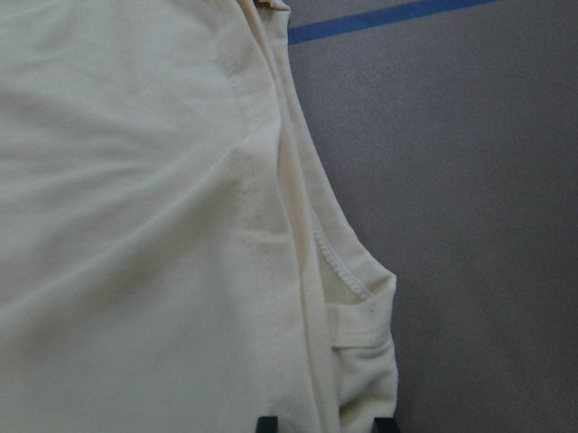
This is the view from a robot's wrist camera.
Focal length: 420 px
3D dist the surface at (539, 259) to the surface at (310, 99) - 0.12 metres
depth at the surface at (452, 218) - 0.18 metres
camera range to the surface at (539, 259) - 0.17 metres
shallower of the surface at (364, 364) and the surface at (73, 124) - the surface at (364, 364)
the surface at (62, 360) camera range - 0.16 metres
depth reading for the surface at (331, 25) - 0.22 metres
the surface at (310, 99) distance from lens - 0.20 metres
